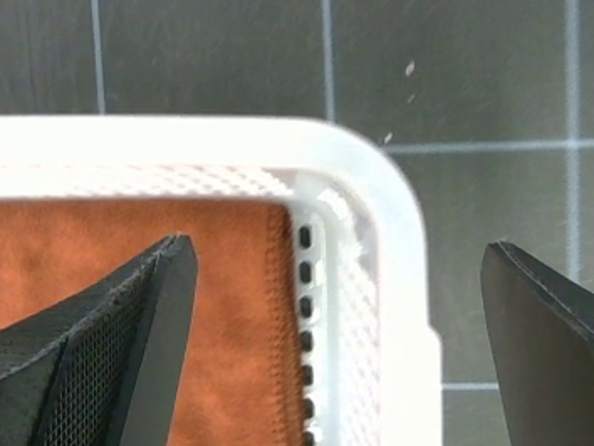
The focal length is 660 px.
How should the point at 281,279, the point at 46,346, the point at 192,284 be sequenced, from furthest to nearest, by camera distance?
the point at 281,279, the point at 192,284, the point at 46,346

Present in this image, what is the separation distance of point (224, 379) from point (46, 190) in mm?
108

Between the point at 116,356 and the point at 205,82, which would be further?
the point at 205,82

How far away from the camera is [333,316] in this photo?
0.298 m

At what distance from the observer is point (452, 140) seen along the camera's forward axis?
0.918ft

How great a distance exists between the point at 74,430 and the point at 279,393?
20.5 centimetres

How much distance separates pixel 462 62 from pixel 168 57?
12.9 cm

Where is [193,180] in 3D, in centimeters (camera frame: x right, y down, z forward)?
(-3.9, -1.7, 25.6)

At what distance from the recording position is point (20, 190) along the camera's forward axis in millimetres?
282

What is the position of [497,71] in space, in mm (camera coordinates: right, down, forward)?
(86, -65, 272)

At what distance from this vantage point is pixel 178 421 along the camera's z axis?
296 mm

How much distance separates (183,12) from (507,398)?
22.5 cm

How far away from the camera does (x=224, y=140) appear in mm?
190

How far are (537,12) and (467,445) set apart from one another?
19.5 cm

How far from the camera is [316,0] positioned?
0.280 meters

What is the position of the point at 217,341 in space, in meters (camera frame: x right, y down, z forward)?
(-0.033, 0.050, 0.288)

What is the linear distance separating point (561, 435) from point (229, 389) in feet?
0.682

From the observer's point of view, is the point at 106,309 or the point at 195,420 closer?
the point at 106,309

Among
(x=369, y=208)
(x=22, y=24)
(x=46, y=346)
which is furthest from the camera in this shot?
(x=22, y=24)

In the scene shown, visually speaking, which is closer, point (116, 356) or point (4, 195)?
point (116, 356)

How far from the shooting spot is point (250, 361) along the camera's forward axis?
0.286 m

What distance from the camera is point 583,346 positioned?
87mm

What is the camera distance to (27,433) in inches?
3.03
